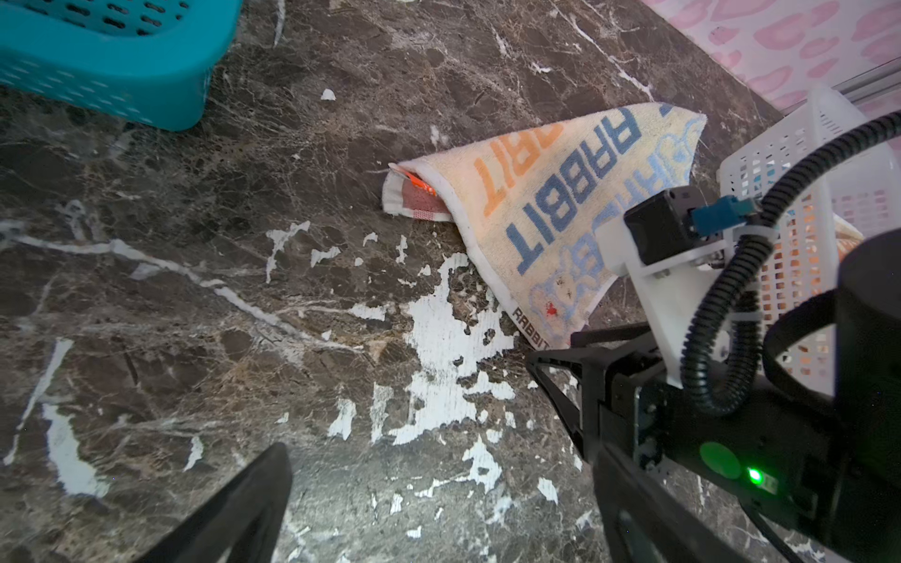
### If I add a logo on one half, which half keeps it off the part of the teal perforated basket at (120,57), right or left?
Right

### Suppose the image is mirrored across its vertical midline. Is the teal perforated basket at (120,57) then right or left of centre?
Right

